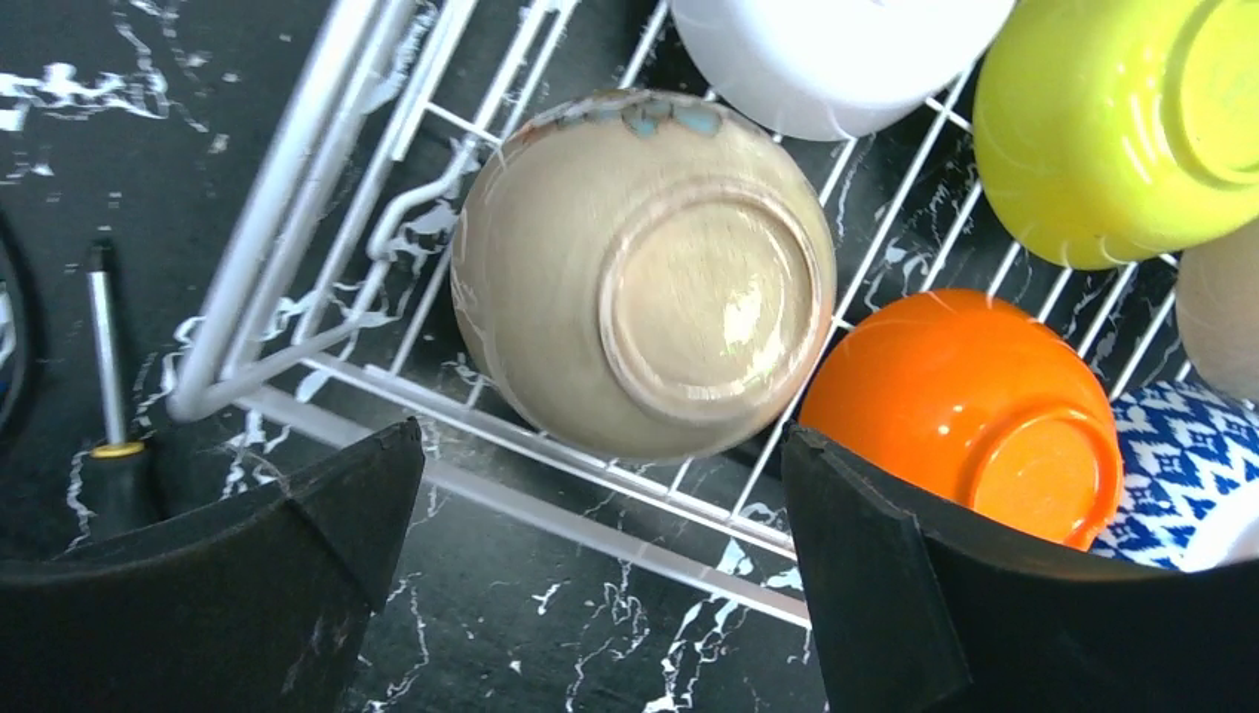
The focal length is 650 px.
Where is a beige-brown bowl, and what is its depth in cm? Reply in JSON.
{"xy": [639, 274], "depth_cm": 14.0}
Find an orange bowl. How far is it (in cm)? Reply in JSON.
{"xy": [967, 409], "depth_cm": 20.0}
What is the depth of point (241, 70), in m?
0.223
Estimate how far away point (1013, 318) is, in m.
0.223
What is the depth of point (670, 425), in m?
0.153
